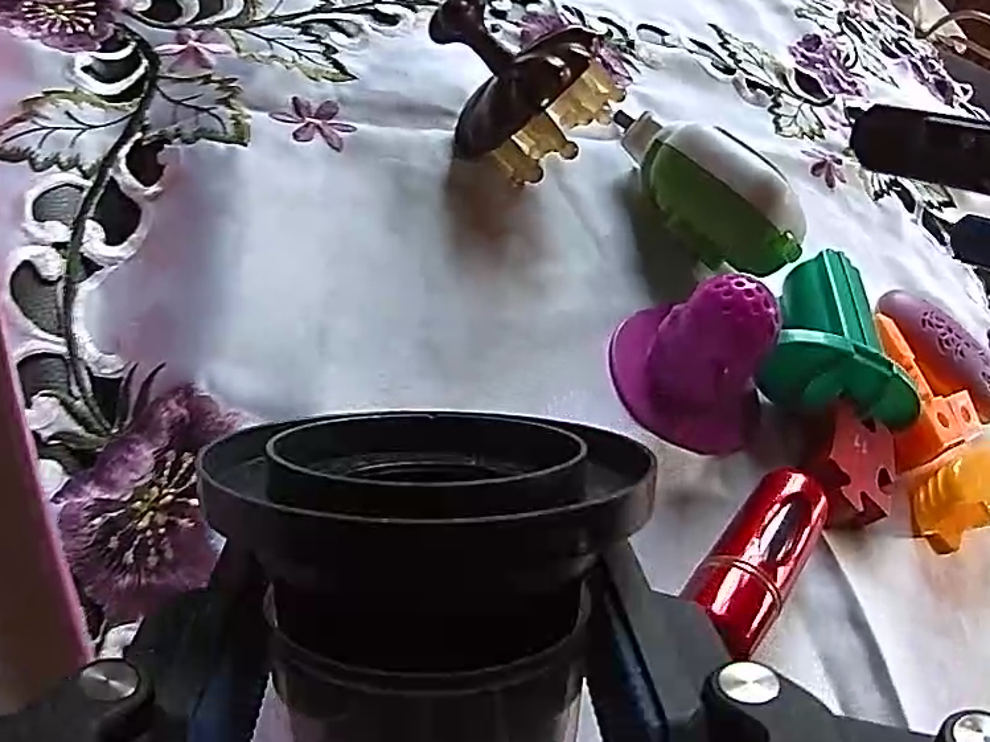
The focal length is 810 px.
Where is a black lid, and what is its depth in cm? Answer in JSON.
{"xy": [454, 505], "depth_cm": 9.1}
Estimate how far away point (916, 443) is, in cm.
25.3
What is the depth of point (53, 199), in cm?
22.9
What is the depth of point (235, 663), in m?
0.09
